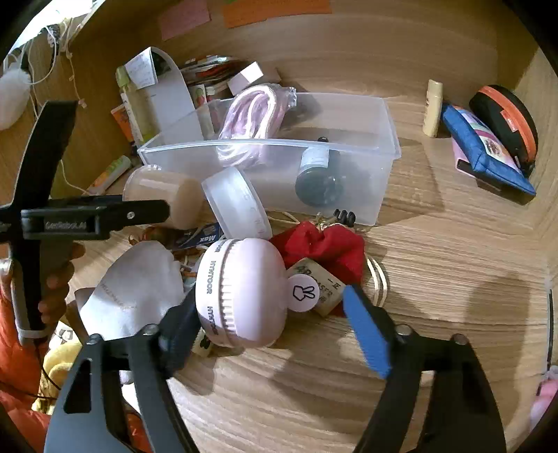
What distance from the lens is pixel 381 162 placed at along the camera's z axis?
0.123m

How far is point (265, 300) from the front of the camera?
0.090 m

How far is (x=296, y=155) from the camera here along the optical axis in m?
0.145

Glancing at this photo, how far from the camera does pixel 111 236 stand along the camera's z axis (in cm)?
23.0

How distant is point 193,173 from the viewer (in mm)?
200

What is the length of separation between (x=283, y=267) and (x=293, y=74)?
385 mm

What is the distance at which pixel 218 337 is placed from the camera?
8.9 cm

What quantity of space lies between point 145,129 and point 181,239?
330 millimetres

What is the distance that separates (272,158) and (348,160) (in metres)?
0.056

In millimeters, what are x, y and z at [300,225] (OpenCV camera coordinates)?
(18, -4, 154)

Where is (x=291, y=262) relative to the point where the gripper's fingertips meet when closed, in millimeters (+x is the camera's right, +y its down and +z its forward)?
(10, -15, 22)

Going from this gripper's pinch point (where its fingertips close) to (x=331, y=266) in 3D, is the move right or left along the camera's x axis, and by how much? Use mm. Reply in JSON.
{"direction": "right", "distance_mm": 37}

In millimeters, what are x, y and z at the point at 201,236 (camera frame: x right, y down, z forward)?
(-67, 4, 188)

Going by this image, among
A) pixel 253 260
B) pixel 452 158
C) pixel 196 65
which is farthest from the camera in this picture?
pixel 196 65

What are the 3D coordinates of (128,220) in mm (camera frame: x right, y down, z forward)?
(-103, -8, 125)

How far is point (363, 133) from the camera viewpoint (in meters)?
0.252

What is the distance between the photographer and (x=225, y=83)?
0.314 m

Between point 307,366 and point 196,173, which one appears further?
point 196,173

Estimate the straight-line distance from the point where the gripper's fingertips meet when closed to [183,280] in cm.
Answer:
7.2

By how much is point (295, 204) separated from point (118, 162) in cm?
39.8

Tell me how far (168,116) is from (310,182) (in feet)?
1.173

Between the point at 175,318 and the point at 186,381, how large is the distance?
75mm

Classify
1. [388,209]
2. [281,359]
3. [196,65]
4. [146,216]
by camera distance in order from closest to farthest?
[281,359] → [146,216] → [388,209] → [196,65]

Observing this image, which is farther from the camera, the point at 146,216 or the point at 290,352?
the point at 146,216

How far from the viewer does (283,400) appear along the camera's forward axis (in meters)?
0.098

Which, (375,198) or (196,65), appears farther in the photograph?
(196,65)

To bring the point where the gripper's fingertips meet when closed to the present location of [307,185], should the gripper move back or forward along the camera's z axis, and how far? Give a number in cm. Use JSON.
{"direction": "forward", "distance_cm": 3.6}
